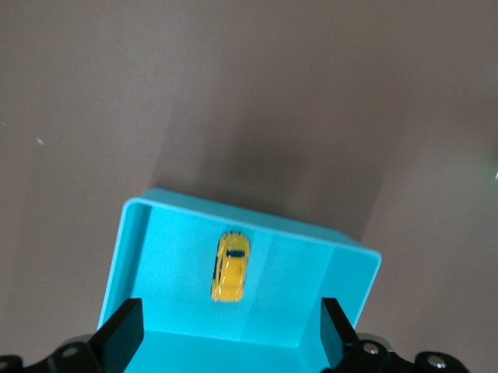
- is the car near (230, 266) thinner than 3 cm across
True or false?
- false
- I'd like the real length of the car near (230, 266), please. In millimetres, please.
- 99 mm
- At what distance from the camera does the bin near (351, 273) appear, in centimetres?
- 41.8 cm
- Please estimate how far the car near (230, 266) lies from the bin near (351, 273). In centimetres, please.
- 16.7 cm
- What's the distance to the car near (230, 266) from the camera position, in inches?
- 16.0 in
